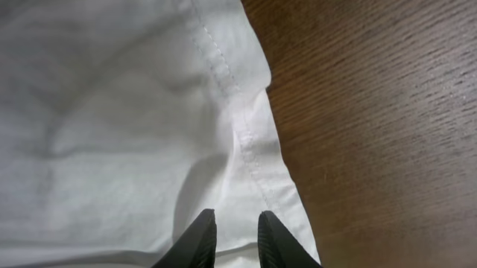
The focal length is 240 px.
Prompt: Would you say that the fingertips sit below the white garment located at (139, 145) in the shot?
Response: Yes

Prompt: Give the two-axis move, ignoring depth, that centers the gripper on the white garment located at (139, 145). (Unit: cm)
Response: Left: 5.5 centimetres / up: 0.8 centimetres

